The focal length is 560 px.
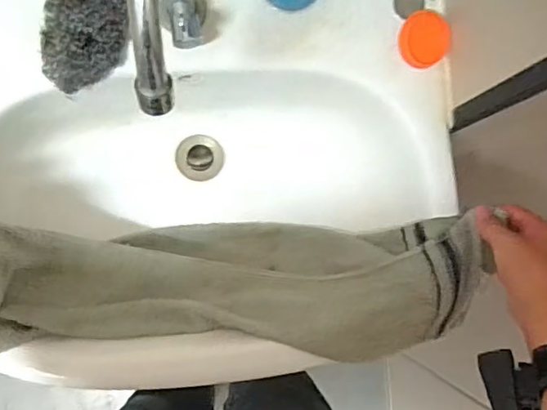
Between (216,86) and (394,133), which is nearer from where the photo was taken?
(394,133)

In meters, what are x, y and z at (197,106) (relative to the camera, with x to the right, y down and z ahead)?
(-0.098, -0.126, 0.713)

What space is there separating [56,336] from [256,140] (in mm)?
328

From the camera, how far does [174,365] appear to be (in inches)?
23.43

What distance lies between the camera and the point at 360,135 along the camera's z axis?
25.46 inches

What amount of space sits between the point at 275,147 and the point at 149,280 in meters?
0.226

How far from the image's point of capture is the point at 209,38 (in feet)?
1.939

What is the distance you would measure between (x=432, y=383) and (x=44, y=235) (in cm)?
95.3

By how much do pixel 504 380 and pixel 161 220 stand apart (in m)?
0.449

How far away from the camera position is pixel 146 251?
2.158ft

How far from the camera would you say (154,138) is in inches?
28.31

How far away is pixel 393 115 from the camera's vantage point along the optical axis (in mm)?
612

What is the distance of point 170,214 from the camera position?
0.734 metres

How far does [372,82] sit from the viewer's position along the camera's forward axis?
60.8 centimetres

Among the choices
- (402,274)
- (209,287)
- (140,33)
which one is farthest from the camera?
(209,287)

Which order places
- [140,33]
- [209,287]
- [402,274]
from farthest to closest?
[209,287]
[402,274]
[140,33]

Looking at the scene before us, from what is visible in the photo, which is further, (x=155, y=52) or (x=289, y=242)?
(x=289, y=242)

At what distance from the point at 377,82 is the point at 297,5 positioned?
12.0 cm

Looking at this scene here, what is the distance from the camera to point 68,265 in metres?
0.610

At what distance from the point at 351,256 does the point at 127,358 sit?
0.275 metres

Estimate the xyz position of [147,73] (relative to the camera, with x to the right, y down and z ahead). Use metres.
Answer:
(-0.075, -0.079, 0.332)

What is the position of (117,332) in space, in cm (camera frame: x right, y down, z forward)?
(-16.8, 13.7, 59.6)

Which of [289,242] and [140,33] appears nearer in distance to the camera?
[140,33]
